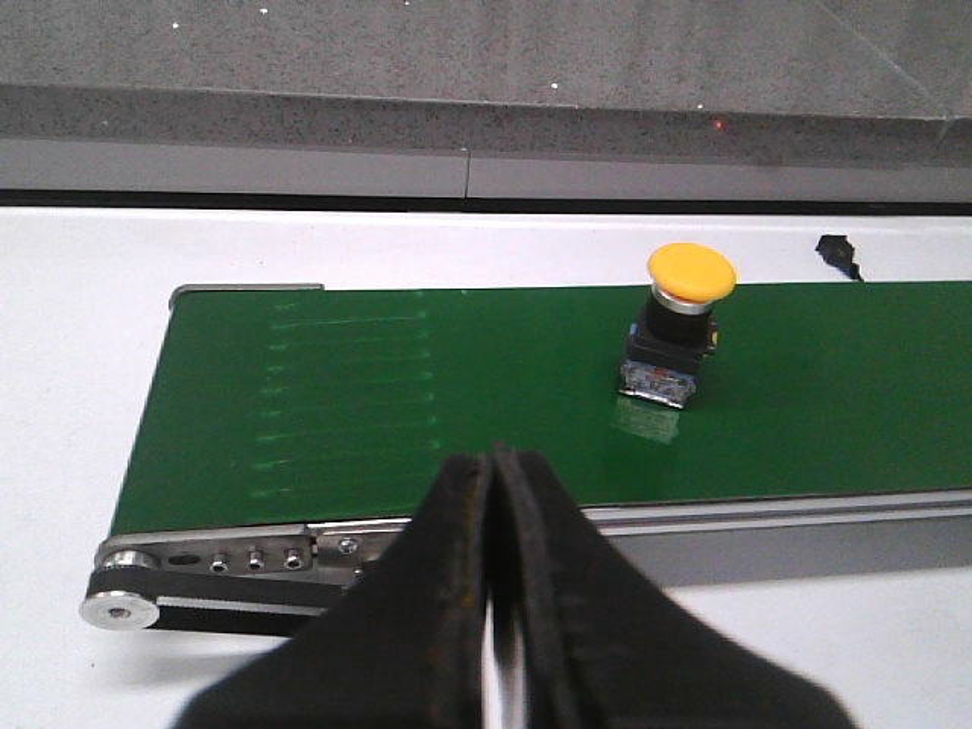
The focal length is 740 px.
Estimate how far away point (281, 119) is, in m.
0.53
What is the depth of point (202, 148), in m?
0.54
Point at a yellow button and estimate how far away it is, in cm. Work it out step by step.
Position in the image: (690, 272)
Endpoints: (651, 258), (734, 286)
Size in the image = √((734 - 651)² + (286 - 258)²) = 88 px
Physical size ≈ 3.7 cm
Depth = focal length · physical size / size in the image = 740 · 3.7 / 88 = 31.1 cm
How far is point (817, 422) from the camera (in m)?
0.37
